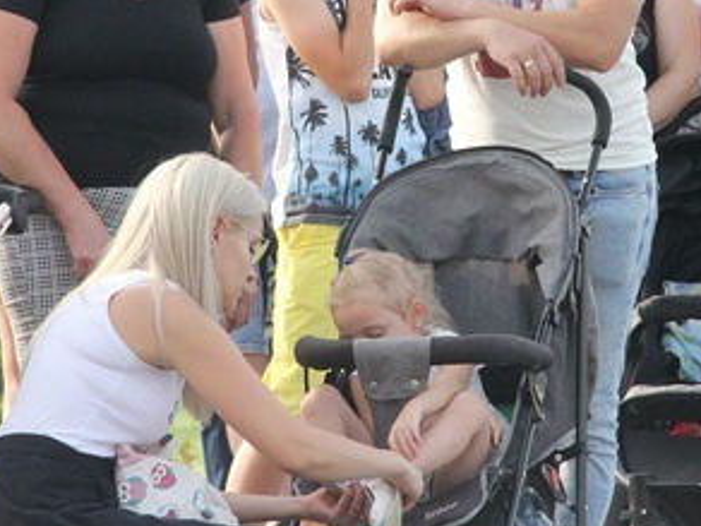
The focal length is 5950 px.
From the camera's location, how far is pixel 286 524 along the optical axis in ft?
45.6

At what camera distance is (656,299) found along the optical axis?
54.0ft

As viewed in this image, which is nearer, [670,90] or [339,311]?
[339,311]

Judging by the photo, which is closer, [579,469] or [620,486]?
[579,469]

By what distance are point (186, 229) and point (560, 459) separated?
1.56 metres

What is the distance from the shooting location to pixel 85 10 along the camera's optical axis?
46.3 feet

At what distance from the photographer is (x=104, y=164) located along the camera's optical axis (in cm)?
1437

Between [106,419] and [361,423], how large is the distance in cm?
103

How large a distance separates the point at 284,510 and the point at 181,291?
674 millimetres

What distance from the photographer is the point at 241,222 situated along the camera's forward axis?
1285cm

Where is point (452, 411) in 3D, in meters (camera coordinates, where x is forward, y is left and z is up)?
(13.32, -0.23, -0.33)

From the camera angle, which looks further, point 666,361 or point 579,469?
point 666,361

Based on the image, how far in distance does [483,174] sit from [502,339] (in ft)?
4.50

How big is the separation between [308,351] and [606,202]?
1795mm

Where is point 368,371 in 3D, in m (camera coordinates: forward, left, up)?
(13.28, -0.04, -0.24)

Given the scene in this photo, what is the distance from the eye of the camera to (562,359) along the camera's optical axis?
14.0 m

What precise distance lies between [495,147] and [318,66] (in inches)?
30.5

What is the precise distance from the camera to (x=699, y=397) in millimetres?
16371

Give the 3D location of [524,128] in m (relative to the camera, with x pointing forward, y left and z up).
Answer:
(15.07, -0.44, 0.34)

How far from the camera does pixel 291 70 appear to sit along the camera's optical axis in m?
15.3

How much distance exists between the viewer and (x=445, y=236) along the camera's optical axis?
14.2 metres
